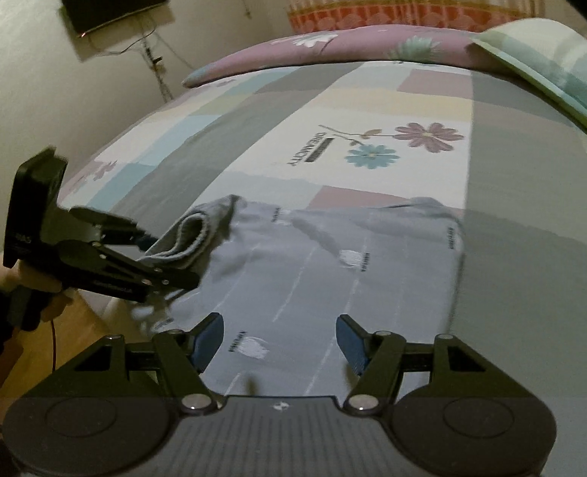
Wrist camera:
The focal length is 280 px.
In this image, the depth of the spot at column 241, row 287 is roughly 24.4 cm.
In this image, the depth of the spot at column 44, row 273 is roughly 15.7 cm.
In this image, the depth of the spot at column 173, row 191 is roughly 43.9 cm.
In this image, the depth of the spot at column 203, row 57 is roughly 177.9 cm.
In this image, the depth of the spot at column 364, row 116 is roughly 46.7 cm.
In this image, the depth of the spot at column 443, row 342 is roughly 7.9 cm.
